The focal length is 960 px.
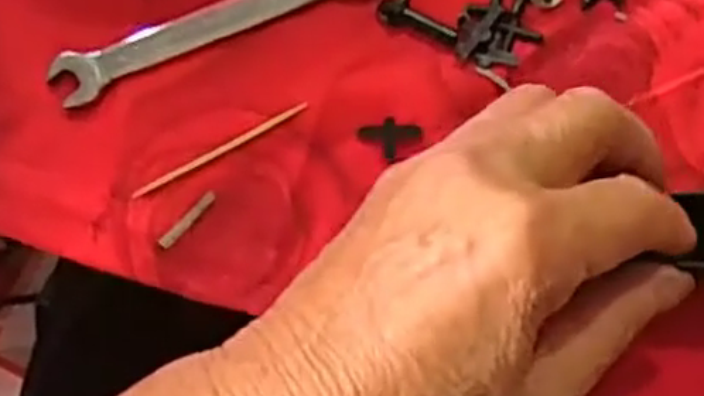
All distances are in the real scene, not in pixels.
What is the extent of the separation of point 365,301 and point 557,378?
5.5 centimetres

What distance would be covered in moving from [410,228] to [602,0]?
0.429 ft

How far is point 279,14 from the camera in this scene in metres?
0.32

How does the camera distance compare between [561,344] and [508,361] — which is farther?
[561,344]

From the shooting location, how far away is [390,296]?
0.23 meters

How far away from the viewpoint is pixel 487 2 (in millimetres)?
318

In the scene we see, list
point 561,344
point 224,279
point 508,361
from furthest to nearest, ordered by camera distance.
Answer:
point 224,279 → point 561,344 → point 508,361

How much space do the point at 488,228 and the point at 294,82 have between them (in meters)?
0.12

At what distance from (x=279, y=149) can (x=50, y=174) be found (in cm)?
7.6

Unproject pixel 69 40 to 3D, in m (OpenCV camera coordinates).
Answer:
(-0.095, -0.053, 0.330)

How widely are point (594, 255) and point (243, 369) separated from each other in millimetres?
89

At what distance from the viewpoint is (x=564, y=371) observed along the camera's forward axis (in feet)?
0.80

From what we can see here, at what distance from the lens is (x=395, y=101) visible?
1.027ft

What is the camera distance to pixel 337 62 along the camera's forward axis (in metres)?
0.32

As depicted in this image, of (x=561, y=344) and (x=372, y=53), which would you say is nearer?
(x=561, y=344)

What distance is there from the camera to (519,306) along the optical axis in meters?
0.22

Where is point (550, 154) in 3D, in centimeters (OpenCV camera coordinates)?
(5.2, -1.1, 24.6)

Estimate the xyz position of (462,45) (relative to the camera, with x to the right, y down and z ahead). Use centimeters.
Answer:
(3.7, -5.1, 31.5)

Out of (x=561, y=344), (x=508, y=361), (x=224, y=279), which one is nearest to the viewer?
(x=508, y=361)

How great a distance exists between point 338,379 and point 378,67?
0.410 ft

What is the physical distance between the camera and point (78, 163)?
32.2 cm

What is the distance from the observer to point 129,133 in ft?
1.05
